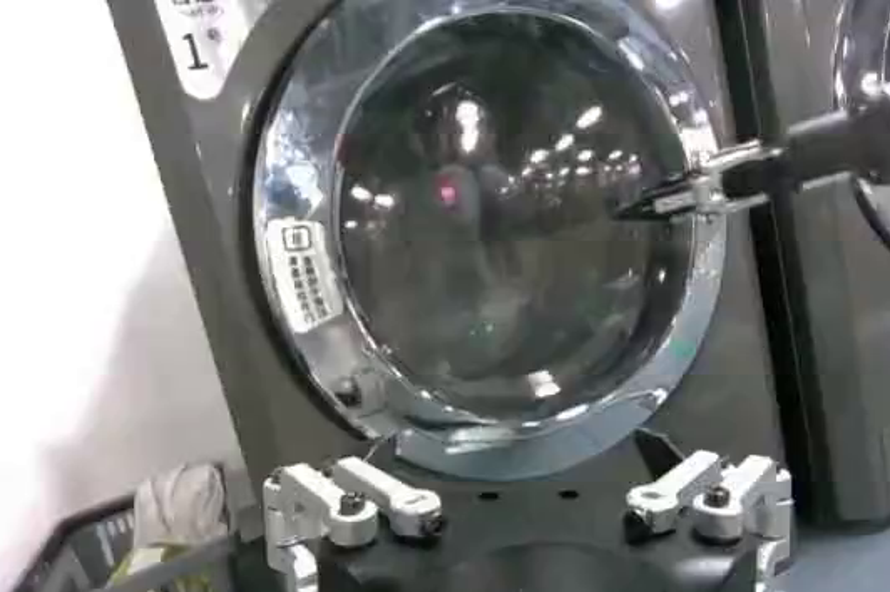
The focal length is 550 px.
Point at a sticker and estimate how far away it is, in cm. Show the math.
Location: (306, 290)
Edge pixels: (291, 220), (317, 326)
Span in the image = √((317 − 291)² + (326 − 220)²) = 109 px
True span ≈ 10.3 cm
Depth = focal length × true span ÷ span in the image = 550 × 10.3 ÷ 109 = 52.0 cm
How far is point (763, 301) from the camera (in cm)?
84.9
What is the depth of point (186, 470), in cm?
109.5
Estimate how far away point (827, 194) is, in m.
0.77
